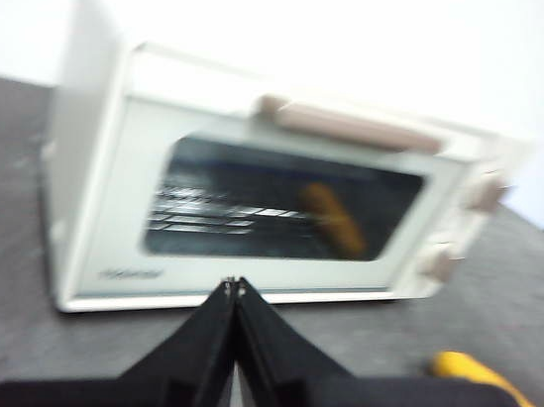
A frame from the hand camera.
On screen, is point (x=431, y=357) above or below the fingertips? below
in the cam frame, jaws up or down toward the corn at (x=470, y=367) down
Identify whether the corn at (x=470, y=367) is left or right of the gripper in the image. right
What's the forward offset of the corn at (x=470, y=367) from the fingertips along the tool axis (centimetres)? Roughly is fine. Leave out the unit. 20
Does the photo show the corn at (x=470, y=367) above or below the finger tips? below
